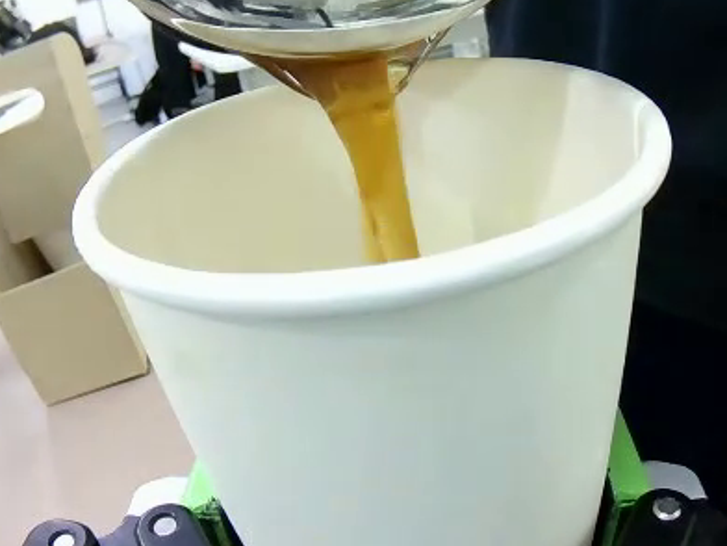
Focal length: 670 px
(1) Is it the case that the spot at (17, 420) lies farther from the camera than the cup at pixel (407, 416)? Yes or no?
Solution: yes
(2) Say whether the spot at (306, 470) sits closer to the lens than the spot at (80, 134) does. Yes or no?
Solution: yes
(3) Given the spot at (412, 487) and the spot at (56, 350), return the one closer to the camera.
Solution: the spot at (412, 487)
